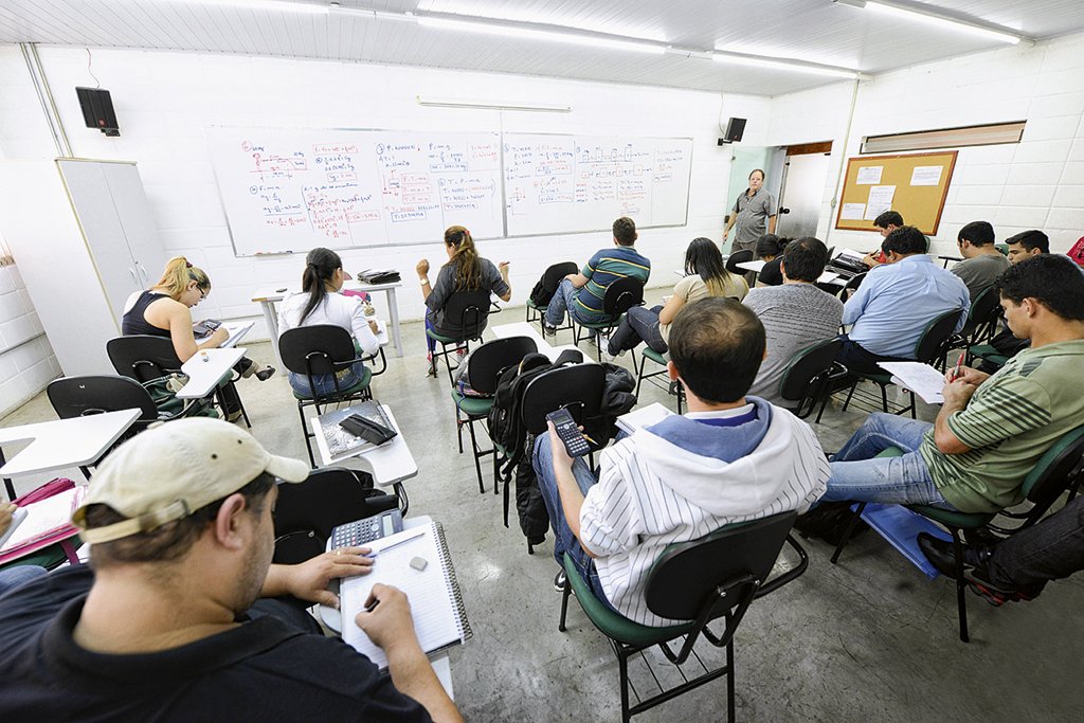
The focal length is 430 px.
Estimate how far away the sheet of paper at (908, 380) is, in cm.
194.1
